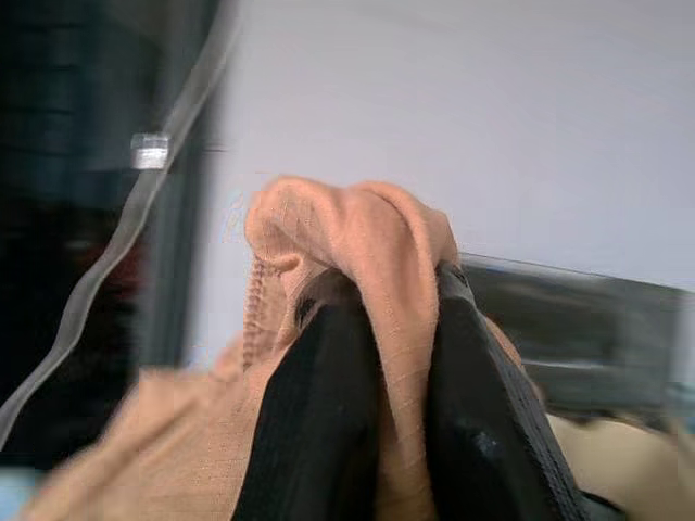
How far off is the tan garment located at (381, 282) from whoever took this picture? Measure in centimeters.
About 6.8cm

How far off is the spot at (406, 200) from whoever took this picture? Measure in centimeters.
About 8.0cm

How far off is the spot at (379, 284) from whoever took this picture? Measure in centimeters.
About 6.7cm

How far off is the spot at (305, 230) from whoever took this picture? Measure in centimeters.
About 8.7cm

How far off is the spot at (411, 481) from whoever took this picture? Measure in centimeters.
About 6.0cm

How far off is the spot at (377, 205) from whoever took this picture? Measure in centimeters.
About 7.9cm

